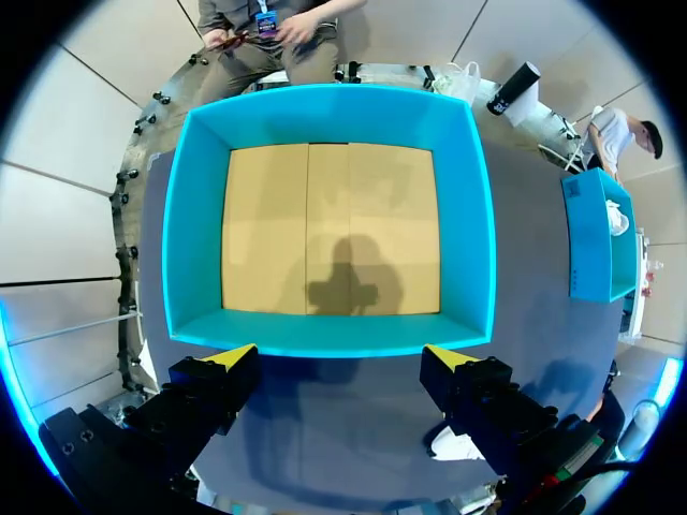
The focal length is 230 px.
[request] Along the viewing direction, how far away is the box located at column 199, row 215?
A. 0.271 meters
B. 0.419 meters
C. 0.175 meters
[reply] A
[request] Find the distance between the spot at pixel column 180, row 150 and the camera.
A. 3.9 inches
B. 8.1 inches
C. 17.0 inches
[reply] B
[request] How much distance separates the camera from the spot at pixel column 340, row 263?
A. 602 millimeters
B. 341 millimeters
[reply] B
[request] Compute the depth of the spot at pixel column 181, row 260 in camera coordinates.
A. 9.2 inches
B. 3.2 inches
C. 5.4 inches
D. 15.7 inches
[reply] A
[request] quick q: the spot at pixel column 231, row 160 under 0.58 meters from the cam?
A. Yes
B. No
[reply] A
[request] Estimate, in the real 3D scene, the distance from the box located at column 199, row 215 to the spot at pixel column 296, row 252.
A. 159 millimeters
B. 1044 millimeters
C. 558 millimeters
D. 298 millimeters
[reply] A
